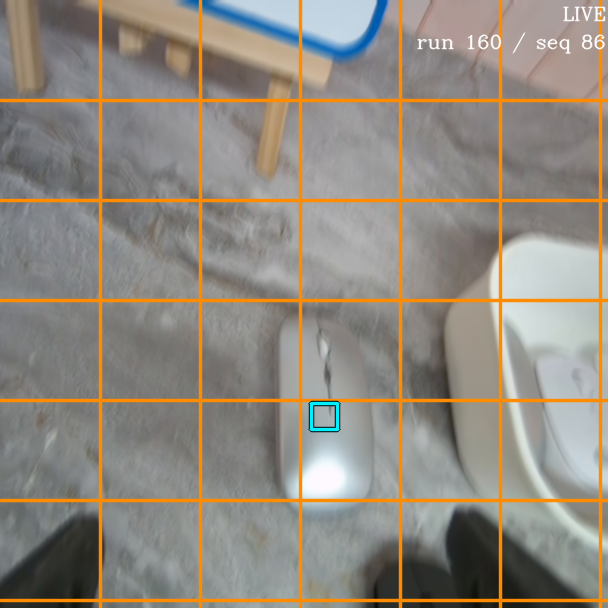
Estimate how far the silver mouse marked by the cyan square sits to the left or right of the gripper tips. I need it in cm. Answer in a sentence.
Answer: It comes to 2.6 cm to the right.
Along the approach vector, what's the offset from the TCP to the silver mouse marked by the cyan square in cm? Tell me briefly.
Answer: Around 9.6 cm forward.
